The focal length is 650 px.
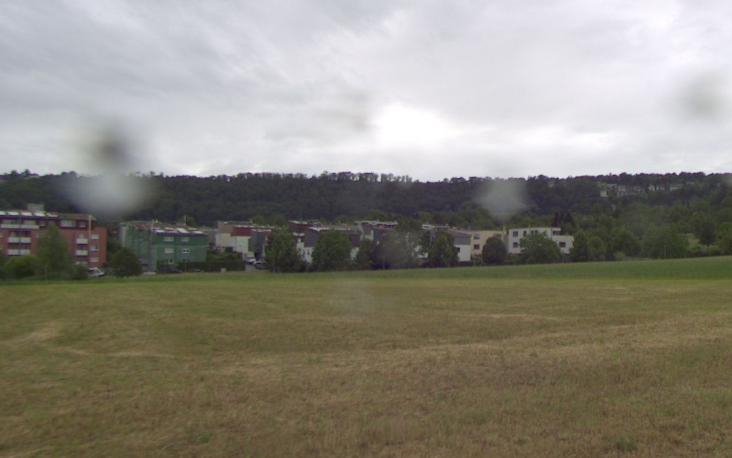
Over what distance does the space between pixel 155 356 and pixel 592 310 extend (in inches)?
396

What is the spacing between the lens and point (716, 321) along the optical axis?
11808mm

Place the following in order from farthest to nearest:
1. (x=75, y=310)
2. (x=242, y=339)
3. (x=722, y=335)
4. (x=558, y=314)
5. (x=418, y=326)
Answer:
(x=75, y=310)
(x=558, y=314)
(x=418, y=326)
(x=242, y=339)
(x=722, y=335)

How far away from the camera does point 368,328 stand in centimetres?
1236

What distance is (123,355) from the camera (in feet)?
32.8

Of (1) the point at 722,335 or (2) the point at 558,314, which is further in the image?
(2) the point at 558,314

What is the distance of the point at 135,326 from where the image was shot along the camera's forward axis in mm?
14038

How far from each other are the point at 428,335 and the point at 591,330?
9.38 ft

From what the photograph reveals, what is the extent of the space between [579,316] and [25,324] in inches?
472

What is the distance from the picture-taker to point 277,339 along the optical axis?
37.4ft

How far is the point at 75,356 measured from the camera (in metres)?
10.1

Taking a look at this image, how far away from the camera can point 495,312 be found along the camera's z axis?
15.1 meters

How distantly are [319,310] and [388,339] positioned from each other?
21.6 ft

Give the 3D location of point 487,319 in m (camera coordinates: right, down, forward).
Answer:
(2.59, 1.84, 13.63)

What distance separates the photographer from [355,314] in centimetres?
1564

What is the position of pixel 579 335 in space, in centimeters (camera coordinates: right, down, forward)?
(345, 166, 1021)

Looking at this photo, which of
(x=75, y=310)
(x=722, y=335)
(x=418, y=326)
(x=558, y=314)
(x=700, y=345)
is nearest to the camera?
(x=700, y=345)

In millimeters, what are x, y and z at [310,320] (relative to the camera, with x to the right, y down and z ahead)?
(-1190, 1925, 14528)

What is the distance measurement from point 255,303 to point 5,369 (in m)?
11.5

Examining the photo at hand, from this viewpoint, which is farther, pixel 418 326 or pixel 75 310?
pixel 75 310

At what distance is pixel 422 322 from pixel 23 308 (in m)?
12.3

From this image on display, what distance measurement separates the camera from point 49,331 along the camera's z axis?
44.1 ft
